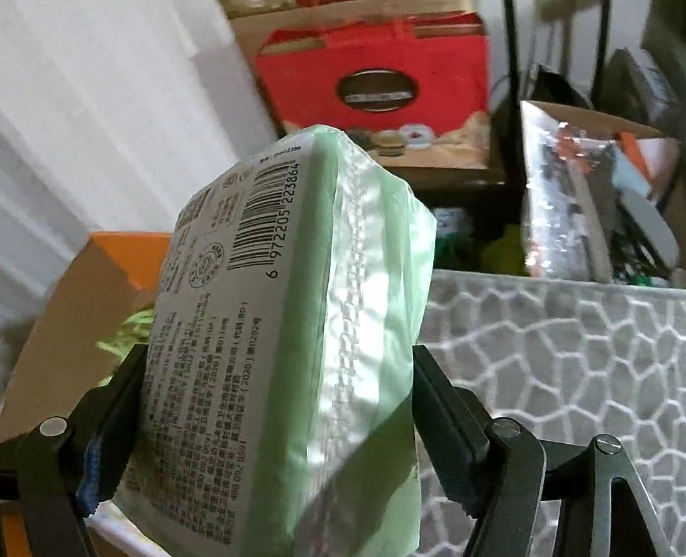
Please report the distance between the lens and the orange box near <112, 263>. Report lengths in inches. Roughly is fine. Maybe 13 in.
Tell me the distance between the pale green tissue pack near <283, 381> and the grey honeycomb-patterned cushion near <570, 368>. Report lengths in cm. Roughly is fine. Somewhere around 26 cm.
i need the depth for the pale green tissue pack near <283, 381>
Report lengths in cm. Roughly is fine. 7 cm, roughly.
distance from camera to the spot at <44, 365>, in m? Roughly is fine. 0.26 m.
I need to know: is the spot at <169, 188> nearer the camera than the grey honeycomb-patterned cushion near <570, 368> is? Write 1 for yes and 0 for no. 0
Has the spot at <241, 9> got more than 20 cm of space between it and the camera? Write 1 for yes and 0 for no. 1
